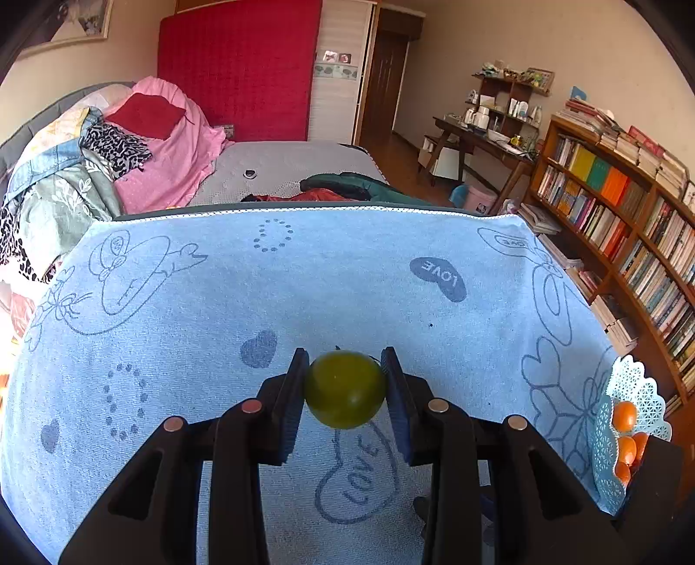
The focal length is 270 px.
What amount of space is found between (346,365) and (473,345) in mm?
187

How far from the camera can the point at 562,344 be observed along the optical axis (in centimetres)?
24.5

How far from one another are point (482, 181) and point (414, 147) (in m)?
2.007

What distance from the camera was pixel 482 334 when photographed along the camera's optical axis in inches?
9.79

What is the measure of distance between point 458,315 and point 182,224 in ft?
1.222

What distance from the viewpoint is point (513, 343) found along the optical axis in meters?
0.243

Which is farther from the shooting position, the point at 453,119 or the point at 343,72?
the point at 343,72

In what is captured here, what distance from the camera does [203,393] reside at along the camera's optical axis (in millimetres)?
172

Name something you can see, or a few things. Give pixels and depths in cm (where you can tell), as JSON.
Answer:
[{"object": "bookshelf", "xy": [617, 209]}, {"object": "desk", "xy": [482, 139], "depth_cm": 150.0}, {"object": "round green fruit", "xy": [344, 390], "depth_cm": 9.8}, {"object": "light blue lattice basket", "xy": [626, 417]}, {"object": "blue towel", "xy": [304, 283], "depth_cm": 27.3}]

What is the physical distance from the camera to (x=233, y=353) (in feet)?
0.662

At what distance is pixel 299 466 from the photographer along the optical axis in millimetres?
150

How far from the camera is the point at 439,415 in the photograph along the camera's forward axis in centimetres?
7.0

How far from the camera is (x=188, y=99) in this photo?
1.340m

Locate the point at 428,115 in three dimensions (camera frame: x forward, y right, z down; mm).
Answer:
(3208, 1236, -2510)

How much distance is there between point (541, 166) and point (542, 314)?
1619 mm

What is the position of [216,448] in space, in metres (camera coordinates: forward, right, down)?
(0.055, -0.034, 0.042)

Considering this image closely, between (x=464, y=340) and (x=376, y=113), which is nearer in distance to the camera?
(x=464, y=340)

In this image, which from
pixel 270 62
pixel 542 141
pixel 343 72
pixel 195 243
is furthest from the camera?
pixel 343 72
